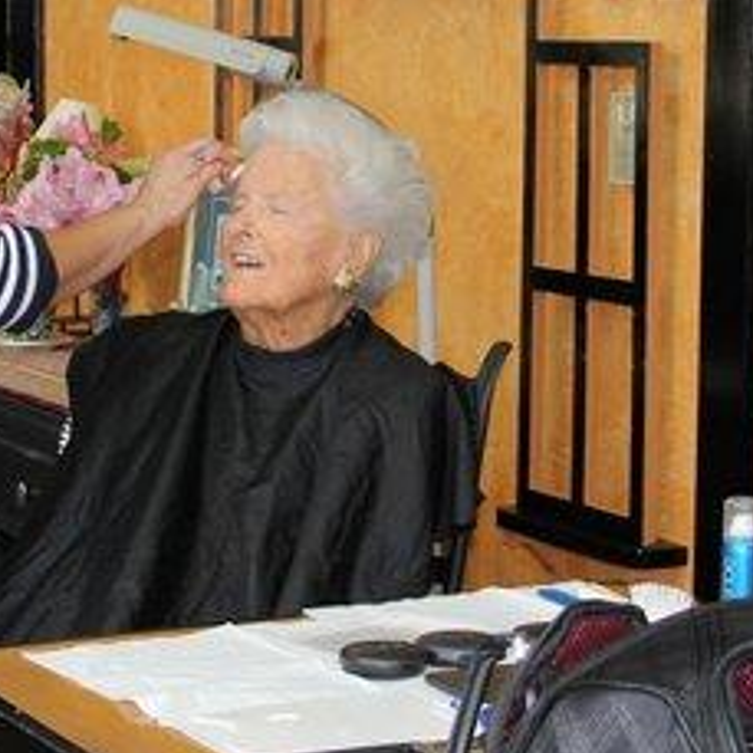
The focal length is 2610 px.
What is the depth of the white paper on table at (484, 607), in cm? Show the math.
Opposite edges: (305, 621), (627, 598)
Physical size ≈ 31.6 cm
Size in the image = √((627 - 305)² + (621 - 598)²) = 323 px
Distance from the camera = focal length · physical size / size in the image = 2610 · 31.6 / 323 = 255.3 cm
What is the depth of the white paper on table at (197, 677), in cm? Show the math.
Opposite edges: (29, 653), (367, 687)
Physical size ≈ 29.9 cm
Size in the image = √((367 - 29)² + (687 - 653)²) = 340 px
Distance from the camera = focal length · physical size / size in the image = 2610 · 29.9 / 340 = 229.5 cm
